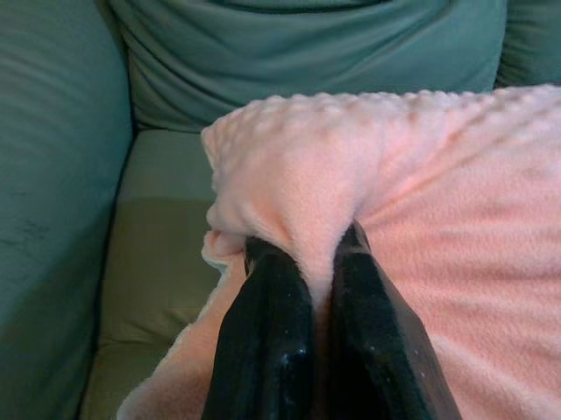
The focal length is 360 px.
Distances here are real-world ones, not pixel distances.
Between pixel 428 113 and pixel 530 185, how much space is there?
42 millimetres

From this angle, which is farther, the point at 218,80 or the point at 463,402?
the point at 218,80

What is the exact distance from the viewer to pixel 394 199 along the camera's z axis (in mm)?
111

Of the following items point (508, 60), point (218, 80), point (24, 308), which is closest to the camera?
point (24, 308)

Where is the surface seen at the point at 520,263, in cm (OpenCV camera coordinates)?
(6.5, 1.5, 9.8)

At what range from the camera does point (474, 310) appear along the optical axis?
0.294 feet

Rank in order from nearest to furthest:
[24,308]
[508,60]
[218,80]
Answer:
[24,308] < [218,80] < [508,60]

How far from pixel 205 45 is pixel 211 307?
0.340m

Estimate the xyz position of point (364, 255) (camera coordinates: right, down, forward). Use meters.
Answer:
(0.016, 0.009, 0.073)

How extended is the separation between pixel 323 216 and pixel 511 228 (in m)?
0.064

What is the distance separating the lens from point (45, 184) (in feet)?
0.839

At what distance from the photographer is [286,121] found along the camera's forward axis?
0.367 ft

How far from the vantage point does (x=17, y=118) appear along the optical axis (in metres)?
0.258

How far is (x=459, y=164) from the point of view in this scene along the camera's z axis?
12.4 cm

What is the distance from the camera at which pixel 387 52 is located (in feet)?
1.303

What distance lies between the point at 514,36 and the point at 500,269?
517 millimetres

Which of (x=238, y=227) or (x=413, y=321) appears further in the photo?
(x=238, y=227)

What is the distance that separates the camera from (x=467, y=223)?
10.7cm

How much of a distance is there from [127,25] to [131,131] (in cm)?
11.3

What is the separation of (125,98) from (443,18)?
0.373 metres

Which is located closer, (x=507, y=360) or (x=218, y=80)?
(x=507, y=360)

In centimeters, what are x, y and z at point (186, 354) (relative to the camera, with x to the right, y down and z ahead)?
(-2.3, 3.3, 8.0)

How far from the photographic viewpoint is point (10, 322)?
0.678 feet
